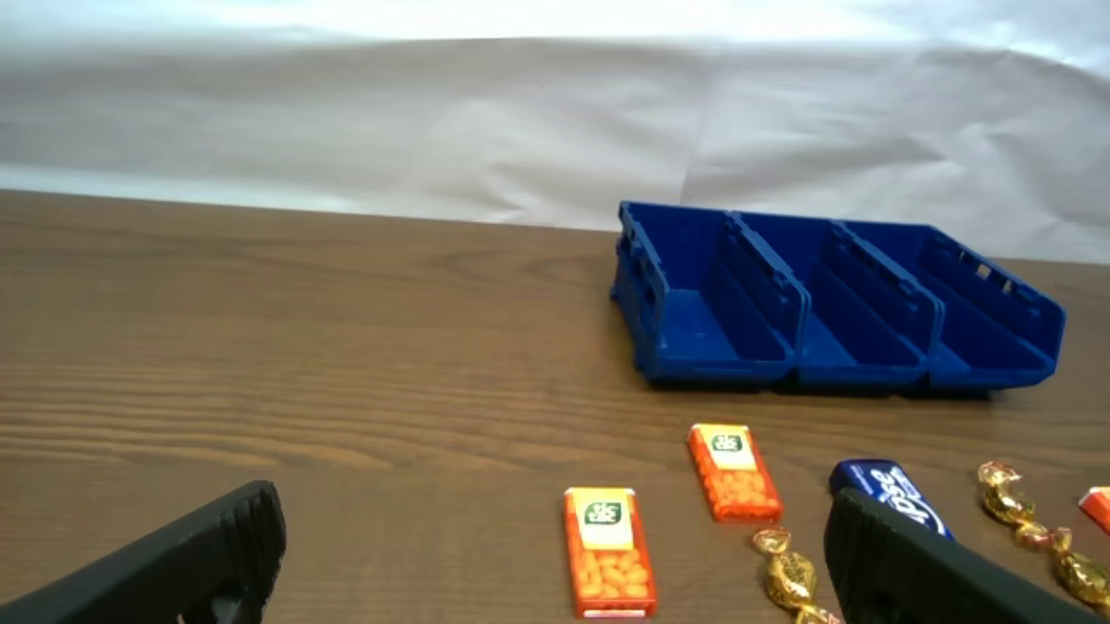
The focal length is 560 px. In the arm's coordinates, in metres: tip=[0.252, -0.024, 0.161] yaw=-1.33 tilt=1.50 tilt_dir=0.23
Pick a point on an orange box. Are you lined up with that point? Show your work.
Orange box: at (611, 565)
Spot straight below the gripper: below the picture
Offset right in the picture ≈ 0.048 m
Offset up in the picture ≈ 0.107 m
Picture right, in the arm's axes = (cos(yaw), sin(yaw)) = (cos(-1.33), sin(-1.33)) = (0.238, -0.971)
Picture up, in the arm's axes = (-sin(yaw), cos(yaw)) = (0.971, 0.238)
Move = offset right × picture right + offset up × picture up = 0.048 × (0.238, -0.971) + 0.107 × (0.971, 0.238) = (0.115, -0.021) m
Target = tip + move = (0.252, -0.024) + (0.115, -0.021) = (0.367, -0.045) m
Length of the move = √(0.115² + (-0.021)²) = 0.117 m
Lined up (within 0.02 m)? 0.117 ≥ 0.02, so no
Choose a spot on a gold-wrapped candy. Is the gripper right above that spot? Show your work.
Gold-wrapped candy: at (791, 572)
Spot straight below the gripper: below the picture
Offset right in the picture ≈ 0.143 m
Offset up in the picture ≈ 0.117 m
Picture right, in the arm's axes = (cos(yaw), sin(yaw)) = (cos(-1.33), sin(-1.33)) = (0.238, -0.971)
Picture up, in the arm's axes = (-sin(yaw), cos(yaw)) = (0.971, 0.238)
Move = offset right × picture right + offset up × picture up = 0.143 × (0.238, -0.971) + 0.117 × (0.971, 0.238) = (0.148, -0.111) m
Target = tip + move = (0.252, -0.024) + (0.148, -0.111) = (0.400, -0.135) m
Length of the move = √(0.148² + (-0.111)²) = 0.185 m
Lined up (within 0.02 m)? 0.185 ≥ 0.02, so no
